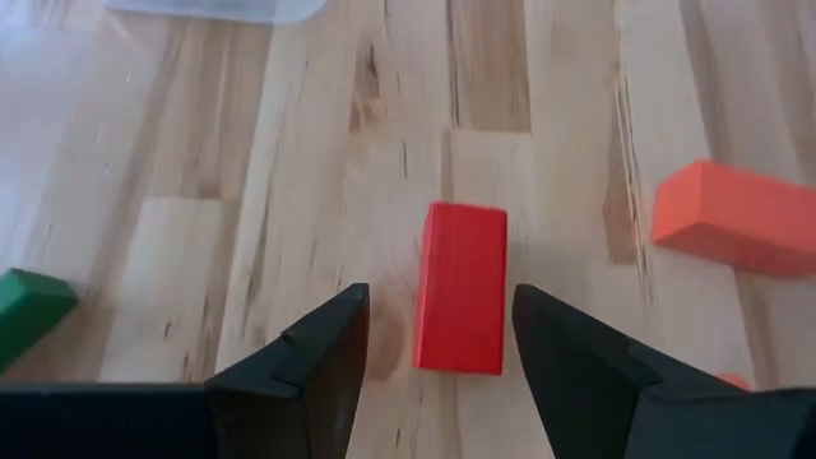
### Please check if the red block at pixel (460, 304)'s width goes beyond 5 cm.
No.

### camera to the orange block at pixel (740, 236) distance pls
Around 15.7 cm.

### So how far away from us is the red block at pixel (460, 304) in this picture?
Around 14.1 cm.

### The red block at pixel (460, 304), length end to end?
Around 5.9 cm.

